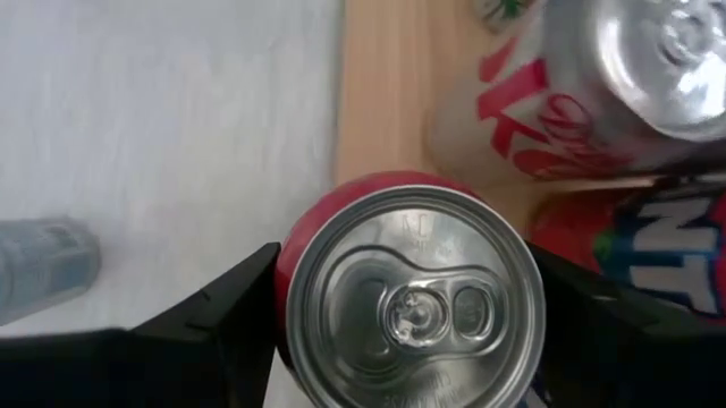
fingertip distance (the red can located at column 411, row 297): 2.9 cm.
